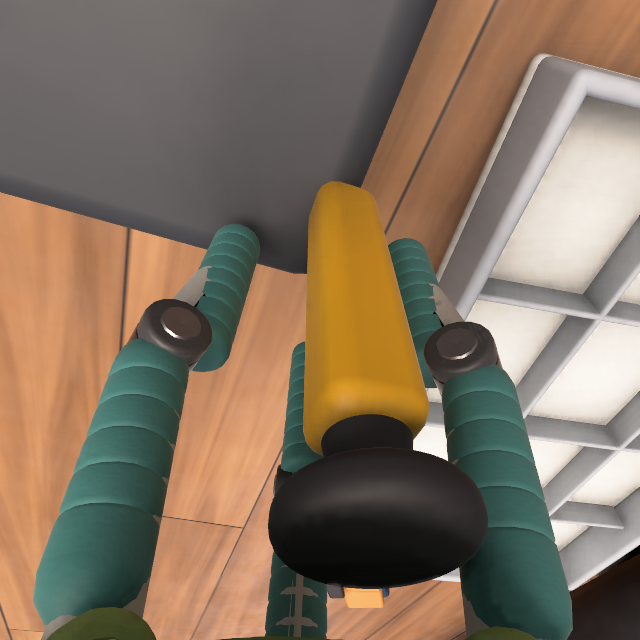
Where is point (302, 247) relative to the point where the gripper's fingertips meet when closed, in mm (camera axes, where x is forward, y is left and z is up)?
(5, 4, 20)

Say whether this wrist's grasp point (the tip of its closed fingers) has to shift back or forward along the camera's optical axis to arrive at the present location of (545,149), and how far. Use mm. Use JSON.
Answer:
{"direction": "forward", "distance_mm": 33}

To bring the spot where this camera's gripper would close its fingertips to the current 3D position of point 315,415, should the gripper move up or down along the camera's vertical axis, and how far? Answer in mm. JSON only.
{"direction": "down", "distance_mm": 17}

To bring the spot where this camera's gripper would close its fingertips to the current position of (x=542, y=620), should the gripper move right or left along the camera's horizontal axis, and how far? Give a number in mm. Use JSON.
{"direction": "right", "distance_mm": 28}

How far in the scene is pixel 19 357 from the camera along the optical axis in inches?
11.31

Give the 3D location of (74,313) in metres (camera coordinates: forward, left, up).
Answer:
(0.264, 0.150, 0.004)

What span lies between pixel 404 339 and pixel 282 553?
0.038 m

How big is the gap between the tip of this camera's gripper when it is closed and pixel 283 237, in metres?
0.025

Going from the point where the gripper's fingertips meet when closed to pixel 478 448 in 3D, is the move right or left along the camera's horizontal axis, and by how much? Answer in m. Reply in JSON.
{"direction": "right", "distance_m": 0.027}

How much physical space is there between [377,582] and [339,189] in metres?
0.092

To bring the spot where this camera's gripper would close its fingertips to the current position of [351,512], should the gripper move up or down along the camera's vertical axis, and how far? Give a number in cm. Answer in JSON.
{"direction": "down", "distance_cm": 2.4}

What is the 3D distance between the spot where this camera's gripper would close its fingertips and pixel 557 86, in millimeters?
124

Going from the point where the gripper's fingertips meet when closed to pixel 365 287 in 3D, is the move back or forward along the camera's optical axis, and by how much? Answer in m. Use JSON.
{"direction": "back", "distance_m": 0.047}

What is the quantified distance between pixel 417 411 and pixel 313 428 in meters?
0.016

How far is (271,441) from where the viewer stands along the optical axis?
348 millimetres

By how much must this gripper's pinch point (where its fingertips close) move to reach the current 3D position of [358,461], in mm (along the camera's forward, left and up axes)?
(-82, -5, -18)

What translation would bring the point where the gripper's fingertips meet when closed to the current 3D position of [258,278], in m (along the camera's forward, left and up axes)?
(0.120, 0.034, 0.021)

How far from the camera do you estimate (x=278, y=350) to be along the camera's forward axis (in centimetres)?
28.5

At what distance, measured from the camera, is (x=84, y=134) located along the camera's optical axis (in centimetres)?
11.3

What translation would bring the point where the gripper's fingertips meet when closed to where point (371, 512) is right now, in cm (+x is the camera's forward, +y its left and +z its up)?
(-8.3, -0.7, -2.4)
